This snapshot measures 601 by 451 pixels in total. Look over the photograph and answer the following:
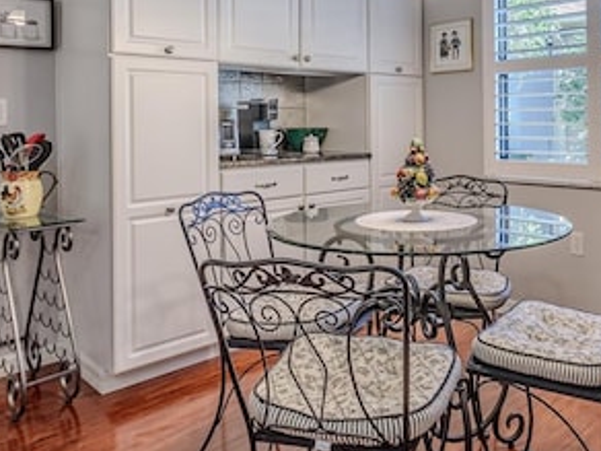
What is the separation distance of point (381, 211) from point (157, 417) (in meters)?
1.19

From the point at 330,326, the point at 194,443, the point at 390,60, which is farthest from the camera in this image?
the point at 390,60

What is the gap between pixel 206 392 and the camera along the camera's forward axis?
285cm

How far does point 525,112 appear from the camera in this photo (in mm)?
3192

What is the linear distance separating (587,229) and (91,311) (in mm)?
2389

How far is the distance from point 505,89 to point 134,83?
6.41 feet

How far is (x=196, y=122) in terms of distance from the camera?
9.63 feet

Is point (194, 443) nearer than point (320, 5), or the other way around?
point (194, 443)

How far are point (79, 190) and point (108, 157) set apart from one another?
0.33m

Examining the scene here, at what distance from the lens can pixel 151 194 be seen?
2860 millimetres

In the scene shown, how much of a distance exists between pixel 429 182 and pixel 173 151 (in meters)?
1.31

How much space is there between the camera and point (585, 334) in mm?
1761

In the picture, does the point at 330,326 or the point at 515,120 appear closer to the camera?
the point at 330,326

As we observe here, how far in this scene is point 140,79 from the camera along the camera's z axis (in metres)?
2.76

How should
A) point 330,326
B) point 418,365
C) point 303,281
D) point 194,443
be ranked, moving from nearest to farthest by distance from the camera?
point 303,281, point 418,365, point 330,326, point 194,443

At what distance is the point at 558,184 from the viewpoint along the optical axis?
119 inches

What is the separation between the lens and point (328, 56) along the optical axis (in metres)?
3.35

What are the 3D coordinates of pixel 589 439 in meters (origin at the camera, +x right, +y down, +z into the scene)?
(1.05, 0.77, 2.12)

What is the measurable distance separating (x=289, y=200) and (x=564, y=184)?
1.47 m

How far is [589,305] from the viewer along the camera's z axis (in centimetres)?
299

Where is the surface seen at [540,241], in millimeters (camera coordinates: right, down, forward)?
(733, 54, 1764)

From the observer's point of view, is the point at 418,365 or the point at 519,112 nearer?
the point at 418,365

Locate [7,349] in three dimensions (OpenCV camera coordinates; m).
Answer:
(-1.28, 0.53, 3.19)
